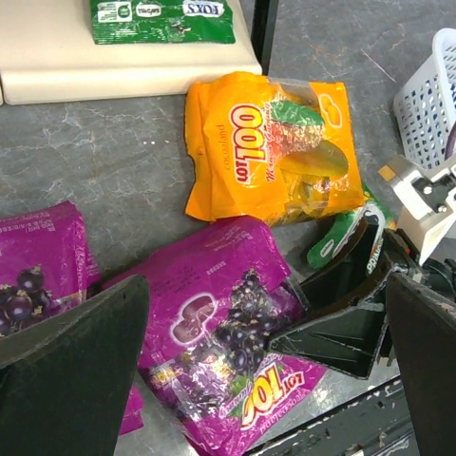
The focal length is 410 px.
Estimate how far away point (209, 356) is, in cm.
29.2
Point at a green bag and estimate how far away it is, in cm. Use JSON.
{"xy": [160, 19], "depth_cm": 35.5}
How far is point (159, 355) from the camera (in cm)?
28.1
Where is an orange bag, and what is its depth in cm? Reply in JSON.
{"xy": [270, 146], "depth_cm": 36.3}
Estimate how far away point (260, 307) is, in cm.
32.0
